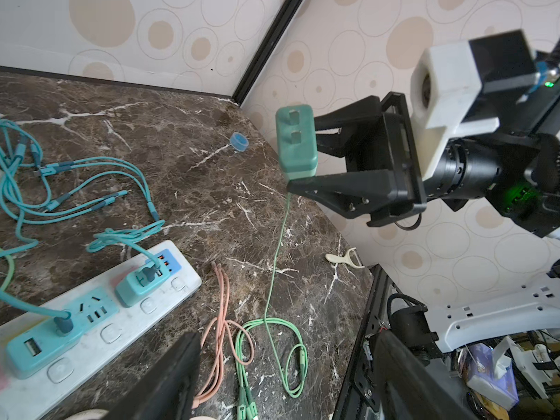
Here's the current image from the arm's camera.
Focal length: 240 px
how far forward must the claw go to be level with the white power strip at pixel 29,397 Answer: Still 0.047 metres.
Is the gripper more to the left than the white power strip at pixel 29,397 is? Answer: no
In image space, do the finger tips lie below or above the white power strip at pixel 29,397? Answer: In the photo, the finger tips are above the white power strip at pixel 29,397.
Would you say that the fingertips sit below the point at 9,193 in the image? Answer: Yes.
